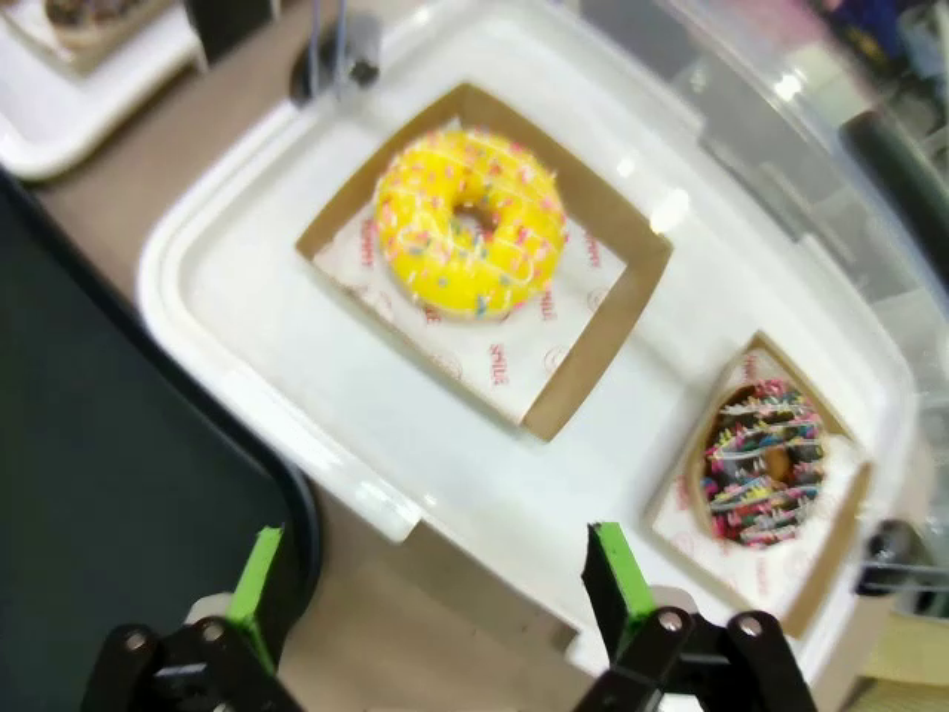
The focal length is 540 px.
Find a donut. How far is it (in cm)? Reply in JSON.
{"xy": [455, 178], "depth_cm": 23.8}
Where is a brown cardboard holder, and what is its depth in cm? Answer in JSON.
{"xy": [590, 200], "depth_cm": 26.2}
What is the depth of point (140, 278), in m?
0.21
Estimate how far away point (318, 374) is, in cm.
23.7
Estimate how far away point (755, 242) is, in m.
0.31
